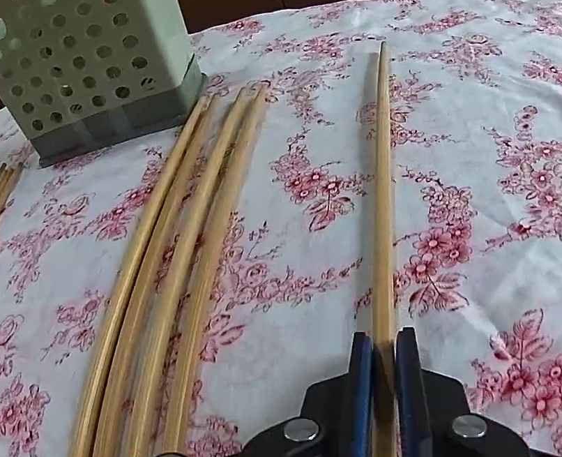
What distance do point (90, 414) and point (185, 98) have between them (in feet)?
0.58

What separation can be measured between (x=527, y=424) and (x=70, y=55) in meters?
0.27

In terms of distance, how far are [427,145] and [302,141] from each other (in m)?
0.06

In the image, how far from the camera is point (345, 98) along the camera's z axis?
0.22 m

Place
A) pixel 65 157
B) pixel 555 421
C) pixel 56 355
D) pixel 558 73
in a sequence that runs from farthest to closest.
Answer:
pixel 65 157
pixel 558 73
pixel 56 355
pixel 555 421

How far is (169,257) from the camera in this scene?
0.584ft

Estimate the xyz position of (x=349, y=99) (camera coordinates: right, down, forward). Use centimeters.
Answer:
(3.5, -6.9, 22.2)

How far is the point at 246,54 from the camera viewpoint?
29.1cm

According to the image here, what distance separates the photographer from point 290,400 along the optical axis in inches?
4.84

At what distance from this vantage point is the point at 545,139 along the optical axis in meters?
0.17

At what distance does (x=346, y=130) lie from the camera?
204mm

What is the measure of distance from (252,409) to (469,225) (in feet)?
0.33

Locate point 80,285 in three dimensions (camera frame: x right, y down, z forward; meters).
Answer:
(-0.093, 0.025, 0.180)

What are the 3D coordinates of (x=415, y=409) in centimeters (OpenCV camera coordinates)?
(2.7, 3.8, 8.1)

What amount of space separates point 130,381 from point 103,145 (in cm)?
16.5

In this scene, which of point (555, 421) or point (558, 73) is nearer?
point (555, 421)

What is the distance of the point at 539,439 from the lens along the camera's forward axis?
0.302 feet

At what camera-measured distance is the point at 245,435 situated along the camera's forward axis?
11.9cm

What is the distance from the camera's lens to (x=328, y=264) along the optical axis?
0.15 meters

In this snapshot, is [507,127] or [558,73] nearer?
[507,127]

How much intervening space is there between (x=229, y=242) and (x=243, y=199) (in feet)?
0.08

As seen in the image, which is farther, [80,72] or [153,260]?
[80,72]

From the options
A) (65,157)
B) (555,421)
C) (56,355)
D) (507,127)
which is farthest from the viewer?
(65,157)
